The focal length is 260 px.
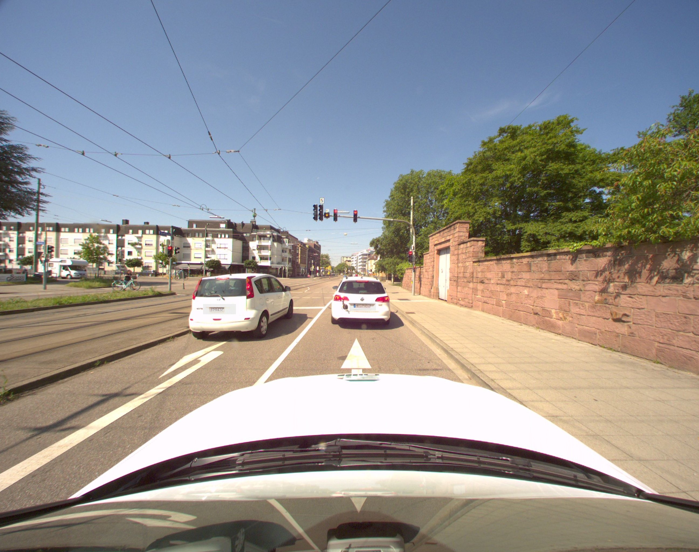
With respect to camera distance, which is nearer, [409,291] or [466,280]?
[466,280]

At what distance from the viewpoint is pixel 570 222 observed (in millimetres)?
14669

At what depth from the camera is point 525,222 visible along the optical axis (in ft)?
54.9

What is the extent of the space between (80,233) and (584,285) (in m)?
96.4

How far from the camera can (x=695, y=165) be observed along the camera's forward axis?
3800mm

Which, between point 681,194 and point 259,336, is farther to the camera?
point 259,336

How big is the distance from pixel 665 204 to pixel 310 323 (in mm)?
7724

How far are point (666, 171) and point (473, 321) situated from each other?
197 inches

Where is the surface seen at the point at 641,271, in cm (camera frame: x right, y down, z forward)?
(468, -5, 426)

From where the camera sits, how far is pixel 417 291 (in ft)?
65.8

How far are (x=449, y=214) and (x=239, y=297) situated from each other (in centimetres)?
1679

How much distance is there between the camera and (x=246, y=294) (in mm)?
6060

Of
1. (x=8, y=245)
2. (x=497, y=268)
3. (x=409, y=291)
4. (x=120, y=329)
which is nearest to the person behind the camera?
(x=120, y=329)

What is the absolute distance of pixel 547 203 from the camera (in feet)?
52.5

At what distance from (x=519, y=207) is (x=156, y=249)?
7763cm

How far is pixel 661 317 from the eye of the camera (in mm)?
4005

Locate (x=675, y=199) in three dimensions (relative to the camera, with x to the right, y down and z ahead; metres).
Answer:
(4.41, -1.02, 3.59)

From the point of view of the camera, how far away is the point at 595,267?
5.14 meters

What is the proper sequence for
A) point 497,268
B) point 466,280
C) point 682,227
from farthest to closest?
1. point 466,280
2. point 497,268
3. point 682,227

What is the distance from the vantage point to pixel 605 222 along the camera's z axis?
429cm

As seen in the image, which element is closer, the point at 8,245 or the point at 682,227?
the point at 682,227

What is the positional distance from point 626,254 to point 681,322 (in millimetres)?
1279

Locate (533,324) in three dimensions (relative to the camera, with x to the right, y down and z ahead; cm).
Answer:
(470, 130, 685)
